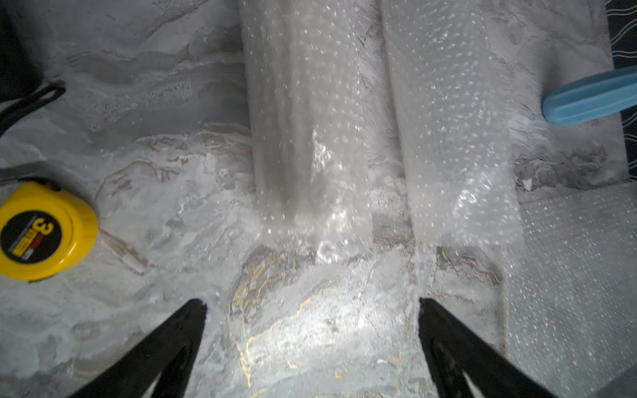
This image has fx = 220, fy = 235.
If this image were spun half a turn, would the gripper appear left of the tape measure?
Yes
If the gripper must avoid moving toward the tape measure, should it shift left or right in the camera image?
Right
